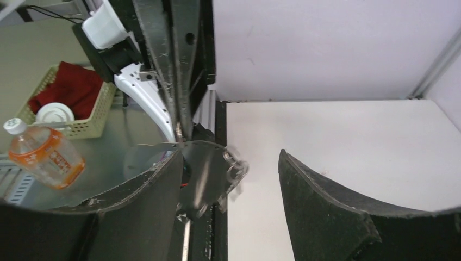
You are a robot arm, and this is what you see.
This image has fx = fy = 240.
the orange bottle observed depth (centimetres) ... 48.8
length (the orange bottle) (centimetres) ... 19.0
